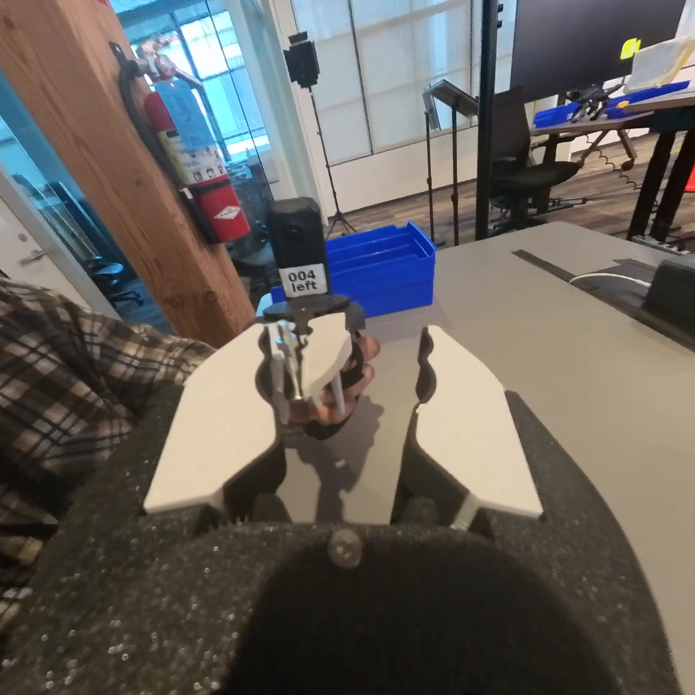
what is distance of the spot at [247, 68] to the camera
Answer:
3.42 m
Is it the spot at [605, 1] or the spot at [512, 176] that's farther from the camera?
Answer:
the spot at [605, 1]
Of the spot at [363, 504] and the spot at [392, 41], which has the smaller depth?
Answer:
the spot at [363, 504]
